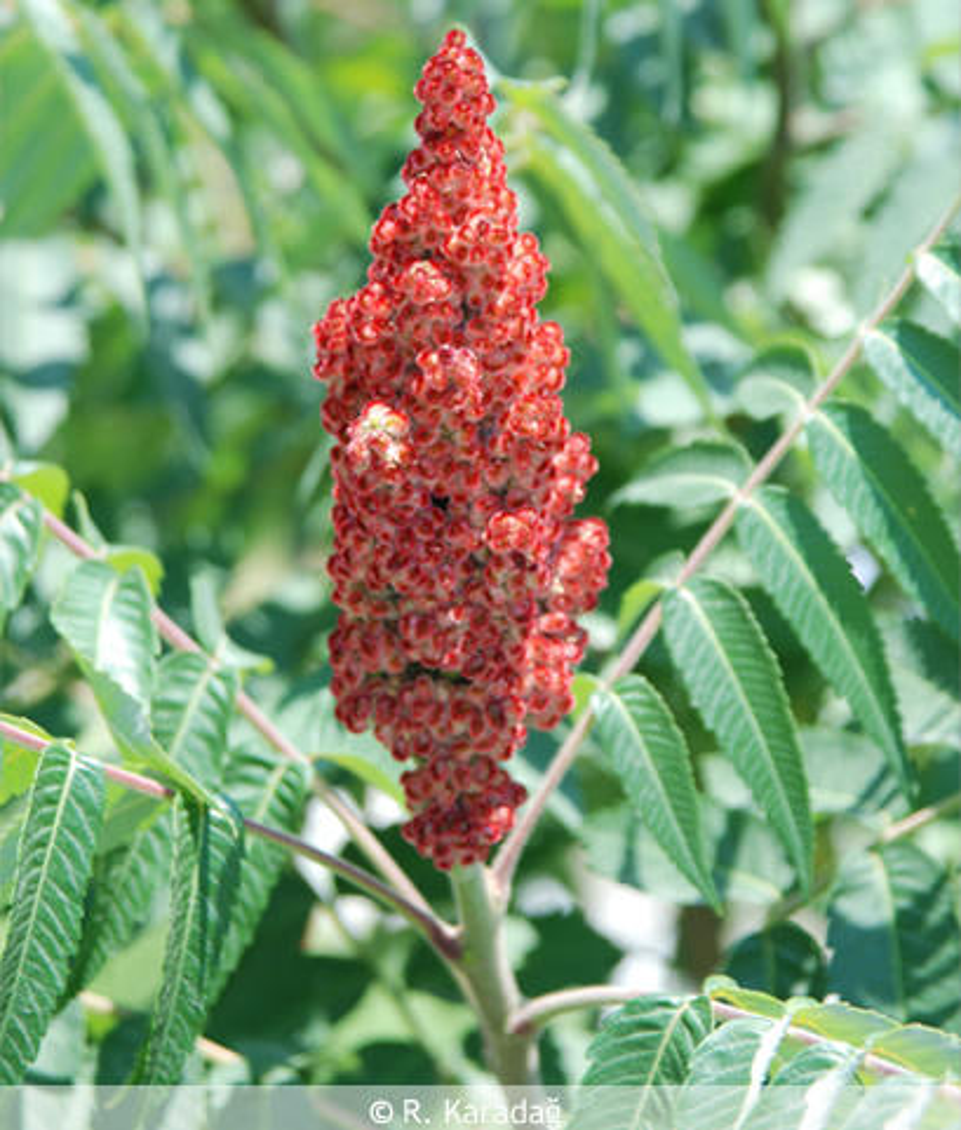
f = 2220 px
Operator: I need the width of the sunlit leaf at pixel column 743, row 705. Report lengths in cm. Roughly is fine.
Robot: 2 centimeters
Operator: I need the width of the small red berry cluster at pixel column 457, row 482. Report lengths in cm. Roughly is fine.
Robot: 5 centimeters
Operator: I need the width of the green leaflet at pixel column 607, row 219. Report lengths in cm. Roughly is fine.
Robot: 2 centimeters
Operator: Please tell me the depth of the green leaflet at pixel column 607, row 219 as seen from the camera. Report lengths in cm. Roughly is fine.
Robot: 57 centimeters
